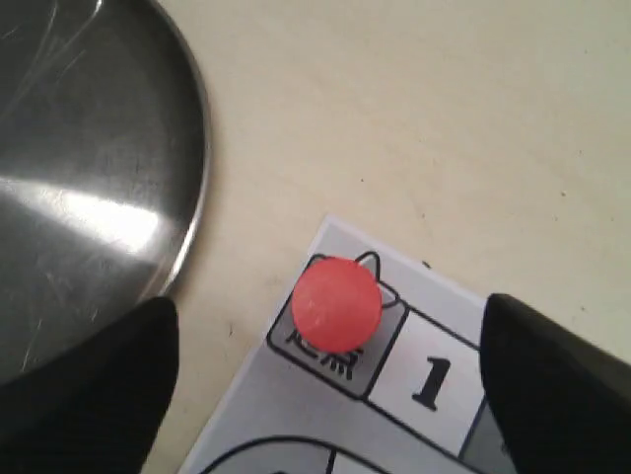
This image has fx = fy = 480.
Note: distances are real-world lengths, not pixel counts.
The distance separating point <560, 42> and point <138, 211> is roughly twenty-four centimetres.
Depth-wise, of point <122, 251> and point <518, 20>, the nearer is point <122, 251>.
Going straight from point <509, 38> to point <122, 251> covers twenty-three centimetres.
Point <360, 316> has a depth from the camera of eighteen centimetres.
